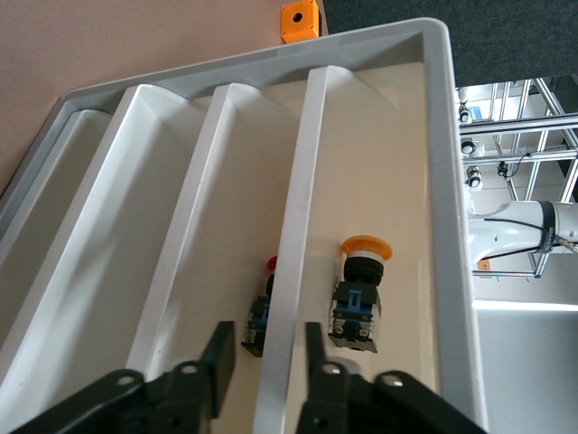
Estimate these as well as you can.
**Question:** At what distance from the camera does the button @ column 358, row 293 appear?
**Answer:** Around 23.6 centimeters

**Question:** Let me know the depth of the spot at pixel column 255, row 48.
**Answer:** Around 63.3 centimeters

**Question:** Quick one: depth of the spot at pixel column 311, row 304?
**Answer:** Around 18.7 centimeters

**Question:** Depth estimate for the spot at pixel column 144, row 89, please.
**Answer:** Around 24.3 centimeters

**Question:** i need the depth for the spot at pixel column 42, row 249
**Answer:** Around 23.3 centimeters

